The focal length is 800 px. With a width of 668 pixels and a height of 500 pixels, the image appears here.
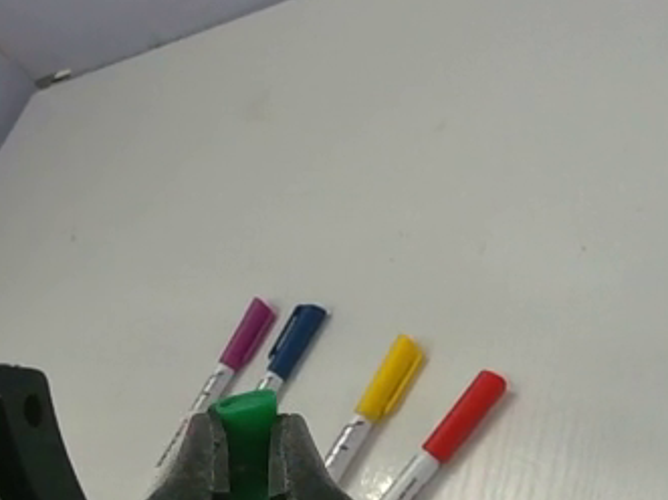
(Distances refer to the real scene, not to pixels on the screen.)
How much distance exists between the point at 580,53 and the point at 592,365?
0.602 feet

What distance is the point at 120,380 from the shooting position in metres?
0.466

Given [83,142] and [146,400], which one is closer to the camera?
[146,400]

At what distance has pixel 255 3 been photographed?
27.51 inches

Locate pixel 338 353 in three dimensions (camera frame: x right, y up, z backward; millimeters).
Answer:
(2, -51, -385)

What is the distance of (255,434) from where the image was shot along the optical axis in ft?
0.420

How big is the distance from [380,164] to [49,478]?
0.314 meters

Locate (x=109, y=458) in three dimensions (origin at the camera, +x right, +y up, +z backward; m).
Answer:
(-0.126, -0.117, -0.427)

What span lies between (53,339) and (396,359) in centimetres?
29.1

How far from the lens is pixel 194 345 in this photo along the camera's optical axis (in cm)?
44.8

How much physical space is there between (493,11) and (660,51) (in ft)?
0.393

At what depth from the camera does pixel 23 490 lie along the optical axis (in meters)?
0.166

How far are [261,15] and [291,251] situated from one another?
0.916 ft

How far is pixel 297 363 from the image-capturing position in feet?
1.296

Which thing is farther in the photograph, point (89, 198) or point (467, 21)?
point (89, 198)

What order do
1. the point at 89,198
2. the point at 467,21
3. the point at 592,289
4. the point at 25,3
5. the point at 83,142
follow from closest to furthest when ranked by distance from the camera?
the point at 592,289
the point at 467,21
the point at 89,198
the point at 83,142
the point at 25,3

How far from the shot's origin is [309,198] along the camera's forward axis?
47.4 cm

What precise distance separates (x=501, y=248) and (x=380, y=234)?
0.235 ft

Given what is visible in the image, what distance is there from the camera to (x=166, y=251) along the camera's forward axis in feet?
1.721

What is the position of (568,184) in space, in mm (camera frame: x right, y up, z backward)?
(105, 28, -375)

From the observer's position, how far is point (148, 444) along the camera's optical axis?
417mm

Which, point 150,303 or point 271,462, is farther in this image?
point 150,303

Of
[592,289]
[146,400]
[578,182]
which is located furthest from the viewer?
[146,400]
